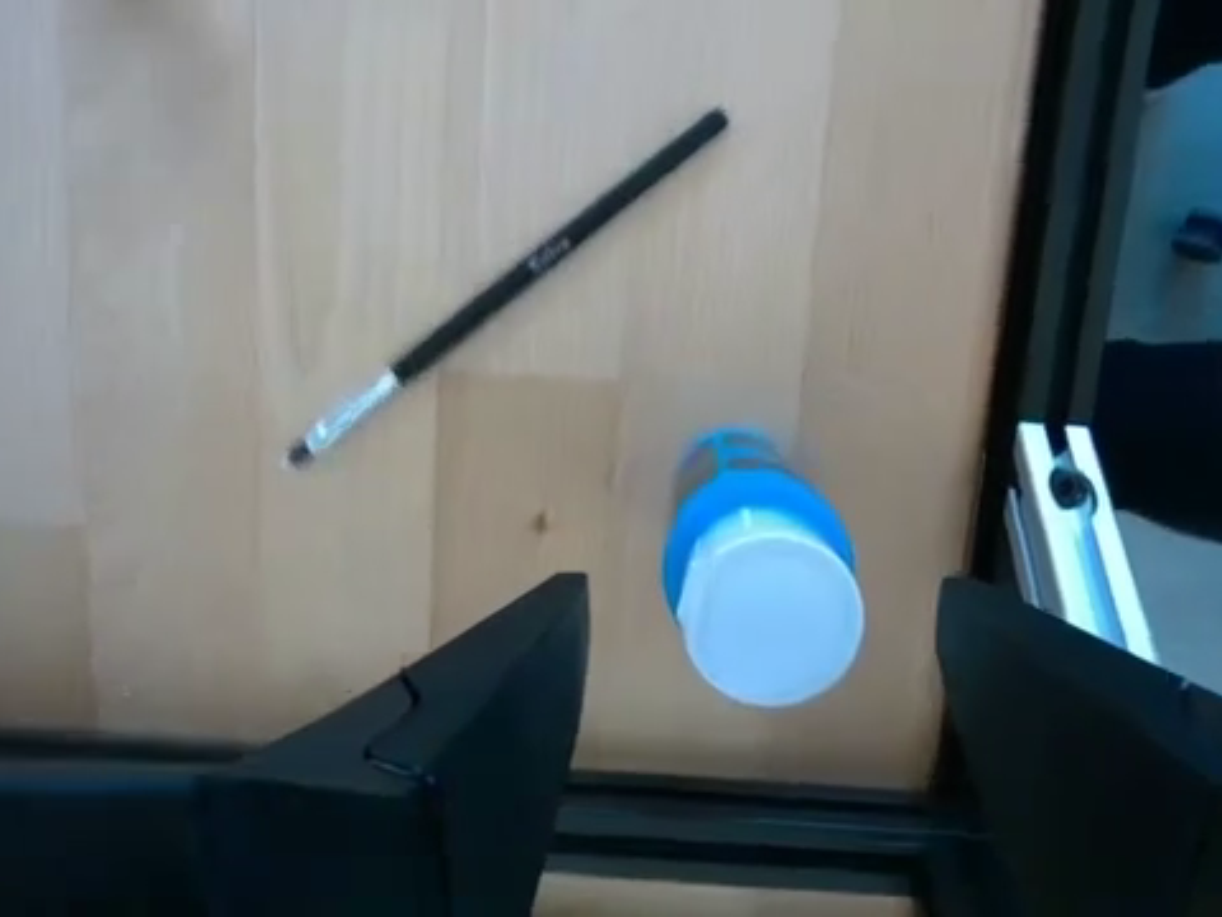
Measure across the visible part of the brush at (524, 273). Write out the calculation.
Real size ≈ 14.1 cm
Opposite edges: (288, 462), (724, 114)
Size in pixels = √((724 − 288)² + (462 − 114)²) = 558 px
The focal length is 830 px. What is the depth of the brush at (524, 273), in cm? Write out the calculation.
Depth = focal length × real size ÷ size in pixels = 830 × 14.1 ÷ 558 = 21.0 cm
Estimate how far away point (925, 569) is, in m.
0.22
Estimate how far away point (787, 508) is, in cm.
14.1
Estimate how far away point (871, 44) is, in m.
0.20
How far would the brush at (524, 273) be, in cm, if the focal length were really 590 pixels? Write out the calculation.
Depth = focal length × real size ÷ size in pixels = 590 × 14.1 ÷ 558 = 14.9 cm
